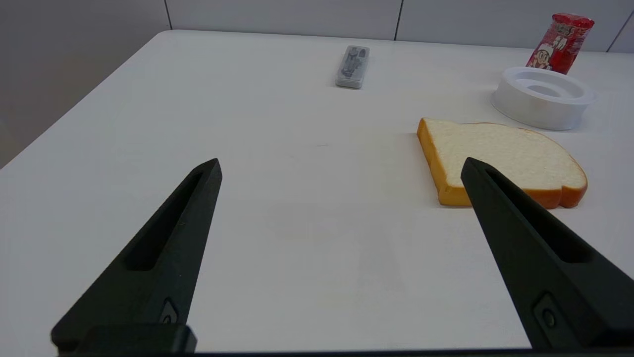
more distant: pixel (1, 166) or pixel (397, 169) = pixel (1, 166)
direct distance pixel (585, 204)–pixel (144, 142) (cm) = 40.8
pixel (116, 244) distance from viewpoint (cm) = 21.9
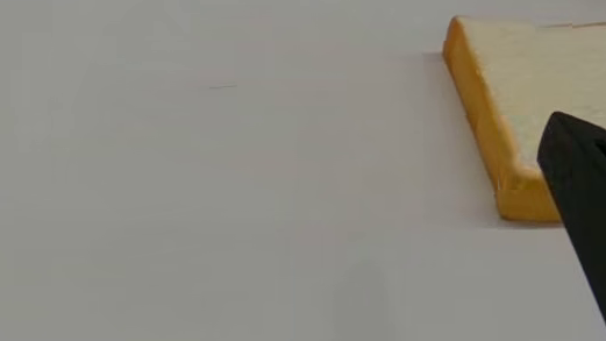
more distant: pixel (554, 281) or pixel (440, 65) = pixel (440, 65)
direct distance pixel (297, 240)–pixel (344, 336) (cm) = 4.1
pixel (344, 336) distance from viewpoint (cm) = 22.8
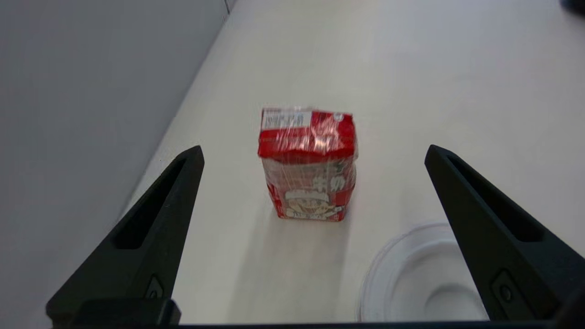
more distant: pixel (304, 16) or pixel (181, 186) = pixel (304, 16)
direct distance pixel (239, 213)–pixel (304, 16) (cm) = 24.2
pixel (49, 178) distance from viewpoint (cm) = 17.6
